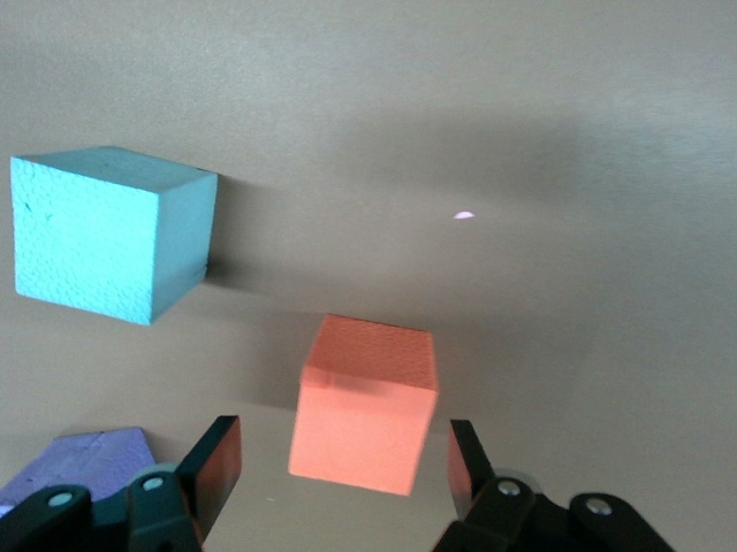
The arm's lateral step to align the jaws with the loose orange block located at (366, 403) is 0.8 cm right.
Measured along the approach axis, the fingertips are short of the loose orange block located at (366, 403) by 3.6 cm.
